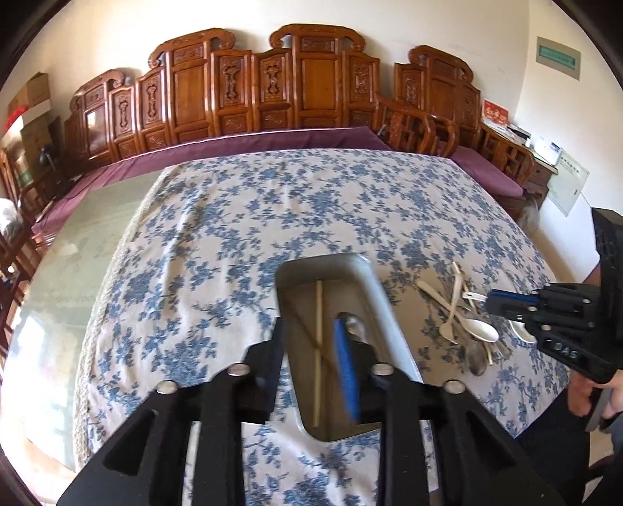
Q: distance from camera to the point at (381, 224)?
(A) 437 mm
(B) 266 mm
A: A
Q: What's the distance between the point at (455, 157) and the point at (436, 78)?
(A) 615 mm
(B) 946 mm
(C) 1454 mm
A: A
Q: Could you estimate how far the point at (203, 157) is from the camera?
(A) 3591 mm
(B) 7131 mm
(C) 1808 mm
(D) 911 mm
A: D
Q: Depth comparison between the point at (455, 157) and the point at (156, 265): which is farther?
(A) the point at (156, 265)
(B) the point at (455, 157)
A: B
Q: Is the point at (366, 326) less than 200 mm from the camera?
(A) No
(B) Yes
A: A
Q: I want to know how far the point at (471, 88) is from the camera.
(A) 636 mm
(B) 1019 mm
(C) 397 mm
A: B
